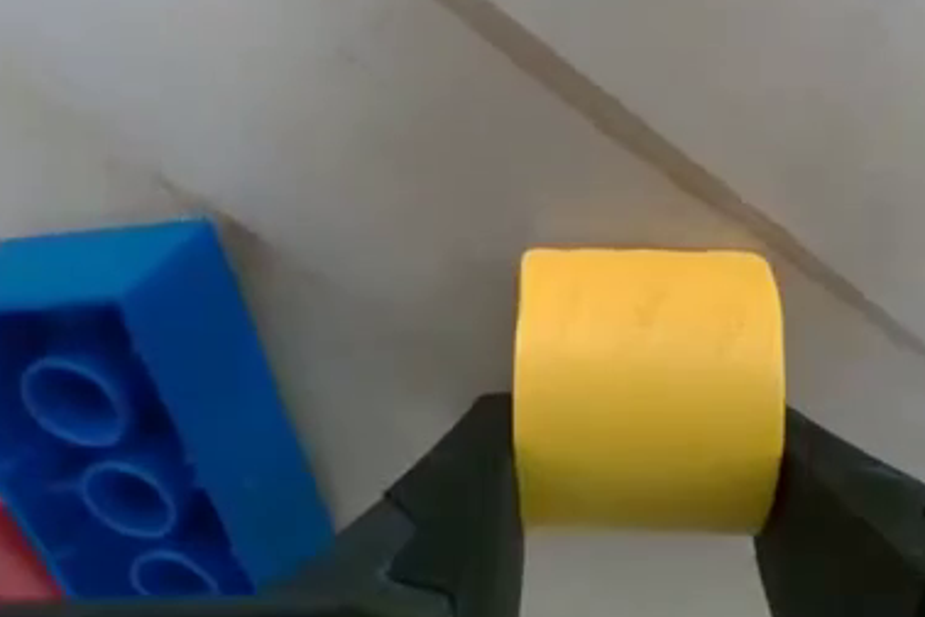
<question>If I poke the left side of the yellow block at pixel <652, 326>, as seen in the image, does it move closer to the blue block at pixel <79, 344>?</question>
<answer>No</answer>
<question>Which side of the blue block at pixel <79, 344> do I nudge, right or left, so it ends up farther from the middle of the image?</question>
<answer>Right</answer>
